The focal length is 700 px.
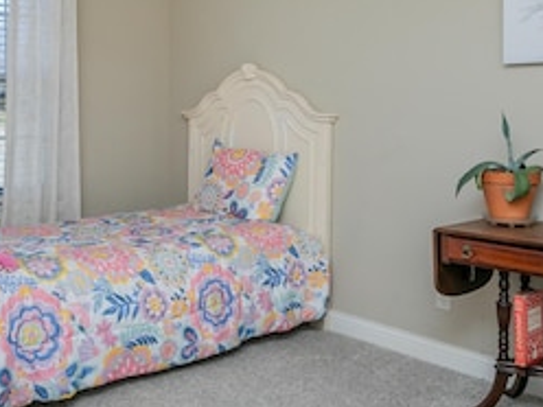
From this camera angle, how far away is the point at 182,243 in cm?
326

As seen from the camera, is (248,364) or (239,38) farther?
(239,38)

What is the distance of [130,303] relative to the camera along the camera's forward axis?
292 cm

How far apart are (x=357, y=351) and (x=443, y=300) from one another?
0.49m

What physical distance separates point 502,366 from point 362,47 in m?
1.64

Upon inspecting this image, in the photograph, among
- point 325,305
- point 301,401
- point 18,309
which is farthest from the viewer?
point 325,305

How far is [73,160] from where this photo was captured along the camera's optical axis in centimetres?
407

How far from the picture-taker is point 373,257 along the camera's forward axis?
375 cm

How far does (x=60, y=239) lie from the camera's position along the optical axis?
3192 millimetres

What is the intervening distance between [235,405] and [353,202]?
1316 millimetres

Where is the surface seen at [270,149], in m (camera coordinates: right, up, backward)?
(-0.02, 0.31, -4.06)

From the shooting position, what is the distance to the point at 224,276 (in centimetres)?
332

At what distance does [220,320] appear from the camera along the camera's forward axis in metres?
3.28

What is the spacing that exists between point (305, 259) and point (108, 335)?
1250 millimetres

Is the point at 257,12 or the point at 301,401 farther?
the point at 257,12

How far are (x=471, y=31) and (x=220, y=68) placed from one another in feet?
5.34

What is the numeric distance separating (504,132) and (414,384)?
115cm

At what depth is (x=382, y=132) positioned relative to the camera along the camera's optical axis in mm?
3646

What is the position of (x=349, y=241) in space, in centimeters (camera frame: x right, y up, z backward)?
(38, -19, -384)

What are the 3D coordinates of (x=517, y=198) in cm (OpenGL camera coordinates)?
(94, 4, -298)

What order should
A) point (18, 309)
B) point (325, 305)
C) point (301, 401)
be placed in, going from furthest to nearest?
1. point (325, 305)
2. point (301, 401)
3. point (18, 309)

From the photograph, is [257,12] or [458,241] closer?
[458,241]

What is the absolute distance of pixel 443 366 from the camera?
353 centimetres
